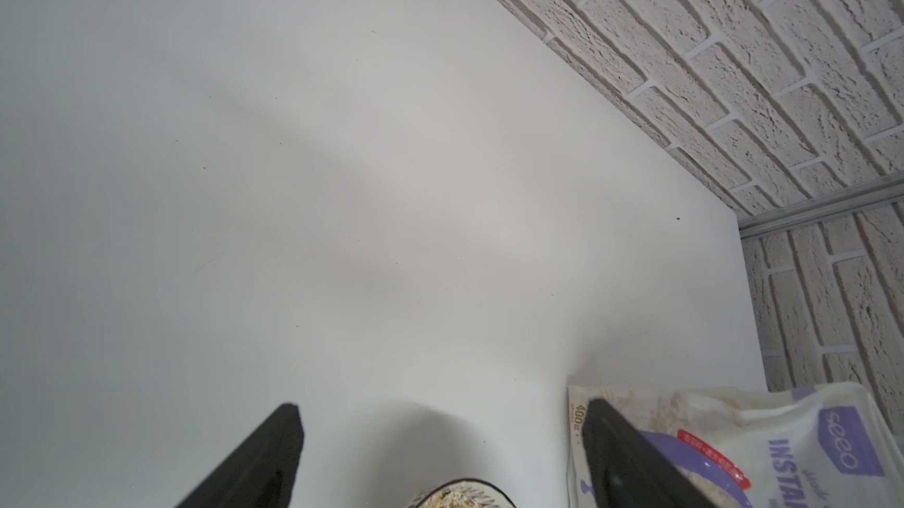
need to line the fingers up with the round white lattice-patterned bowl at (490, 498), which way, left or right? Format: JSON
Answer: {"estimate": "right"}
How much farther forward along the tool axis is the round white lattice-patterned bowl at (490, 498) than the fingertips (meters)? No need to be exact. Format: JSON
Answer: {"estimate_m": 0.06}
